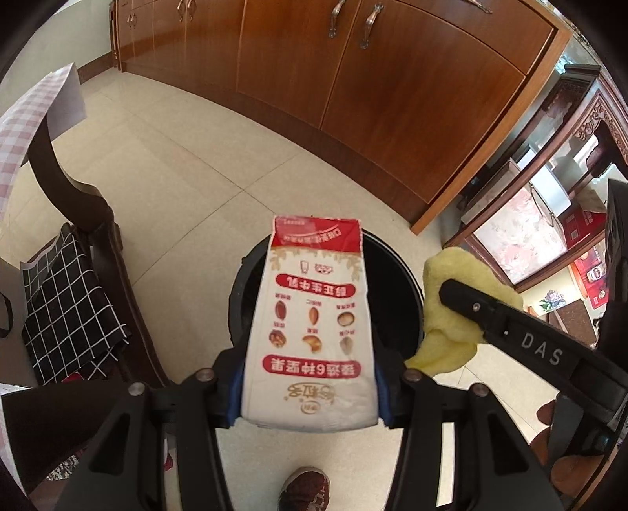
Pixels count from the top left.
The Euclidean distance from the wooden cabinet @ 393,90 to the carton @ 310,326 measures 0.573 m.
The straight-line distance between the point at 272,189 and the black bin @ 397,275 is 0.446 m.
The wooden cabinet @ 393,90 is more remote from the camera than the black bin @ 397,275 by 0.101 m.
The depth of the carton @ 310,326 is 0.094 m.
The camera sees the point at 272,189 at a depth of 0.631 m.
